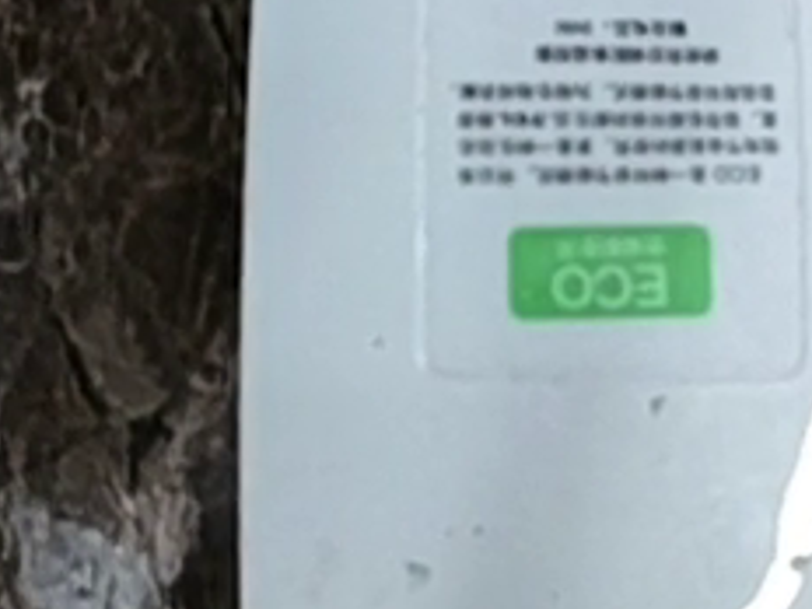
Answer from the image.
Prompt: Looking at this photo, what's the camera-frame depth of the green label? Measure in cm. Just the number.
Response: 8.6

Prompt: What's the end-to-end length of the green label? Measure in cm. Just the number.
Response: 1.5

